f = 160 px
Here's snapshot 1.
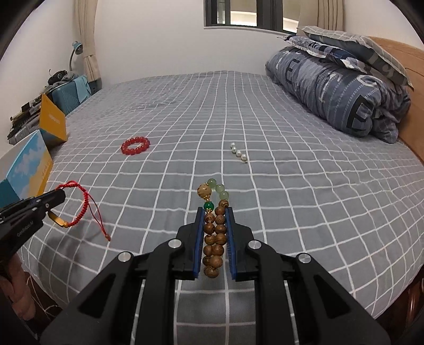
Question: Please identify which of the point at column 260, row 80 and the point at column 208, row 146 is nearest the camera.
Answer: the point at column 208, row 146

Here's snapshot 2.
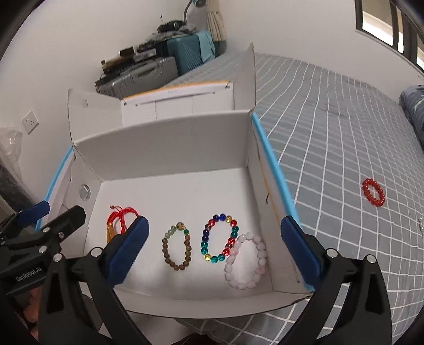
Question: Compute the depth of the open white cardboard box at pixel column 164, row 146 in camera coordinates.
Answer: about 254mm

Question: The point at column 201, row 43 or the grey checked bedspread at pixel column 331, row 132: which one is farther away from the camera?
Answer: the point at column 201, row 43

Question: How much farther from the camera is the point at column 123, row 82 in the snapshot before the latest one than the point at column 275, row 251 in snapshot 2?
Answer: 896mm

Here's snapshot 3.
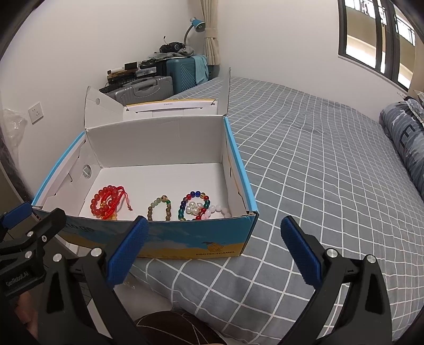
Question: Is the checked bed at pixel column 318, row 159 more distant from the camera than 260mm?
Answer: yes

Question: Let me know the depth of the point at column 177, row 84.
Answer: about 969mm

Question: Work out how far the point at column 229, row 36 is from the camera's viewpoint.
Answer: about 988mm

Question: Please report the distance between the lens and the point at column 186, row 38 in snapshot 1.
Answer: about 873mm

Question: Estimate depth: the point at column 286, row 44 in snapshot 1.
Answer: about 841mm

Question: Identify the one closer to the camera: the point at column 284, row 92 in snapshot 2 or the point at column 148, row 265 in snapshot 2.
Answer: the point at column 148, row 265 in snapshot 2

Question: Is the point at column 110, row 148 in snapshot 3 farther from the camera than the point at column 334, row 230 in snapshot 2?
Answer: yes

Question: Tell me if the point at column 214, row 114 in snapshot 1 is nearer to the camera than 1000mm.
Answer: yes

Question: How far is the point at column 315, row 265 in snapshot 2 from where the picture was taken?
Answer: about 59mm

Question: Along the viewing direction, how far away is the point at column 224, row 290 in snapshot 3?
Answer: about 178mm

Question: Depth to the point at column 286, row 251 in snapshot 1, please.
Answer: about 161mm

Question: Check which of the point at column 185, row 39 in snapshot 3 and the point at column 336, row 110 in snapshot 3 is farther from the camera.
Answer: the point at column 185, row 39 in snapshot 3

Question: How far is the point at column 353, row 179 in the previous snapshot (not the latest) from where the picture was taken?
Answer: about 266mm

